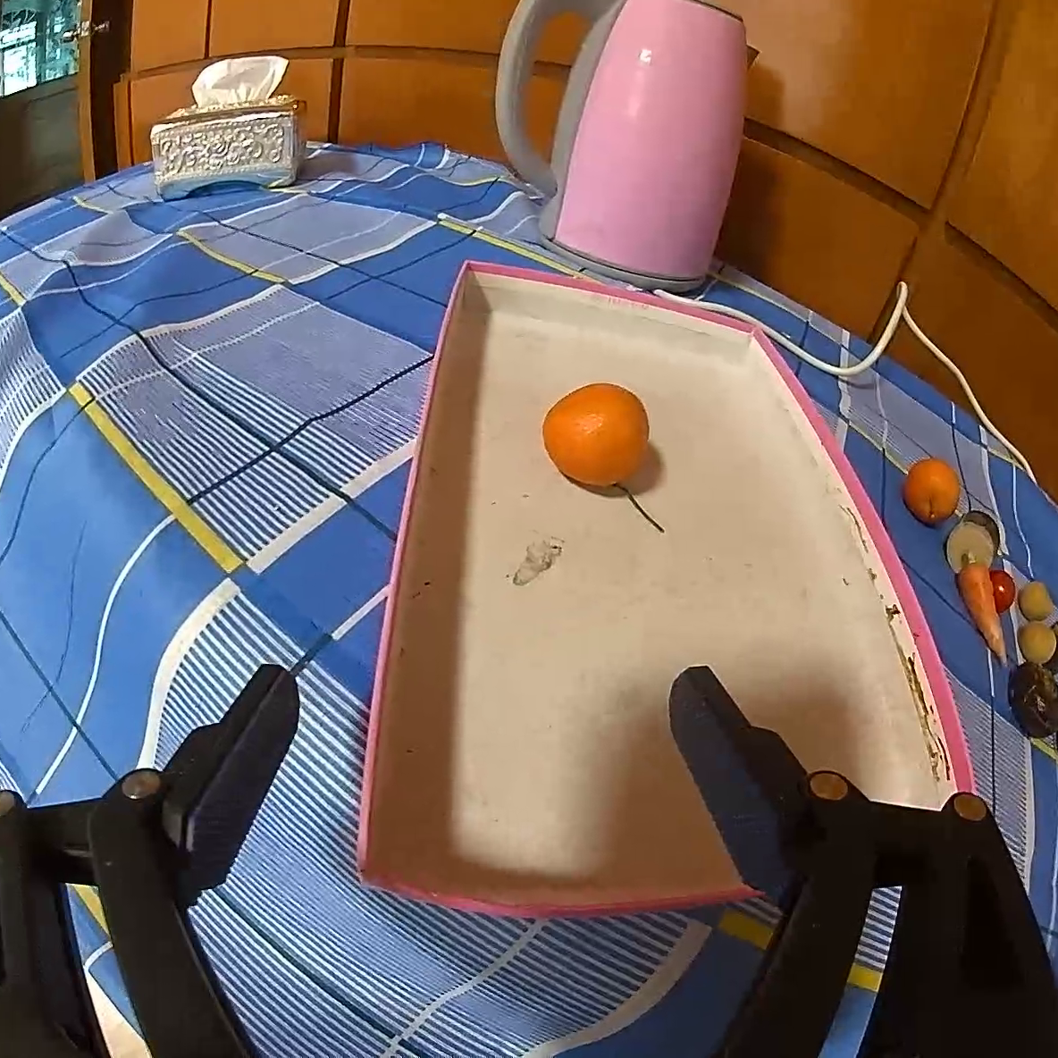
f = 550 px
<question>Would you say the lone orange is wider than 0.077 m? Return a boolean.</question>
<answer>false</answer>
<question>Depth of the lone orange from the viewer, in m? Leave out the unit.</question>
<answer>0.190</answer>
<question>Any idea how far the lone orange seen at x=595, y=433 is from the kettle seen at x=644, y=130, in m? Leave out the unit.</question>
<answer>0.258</answer>
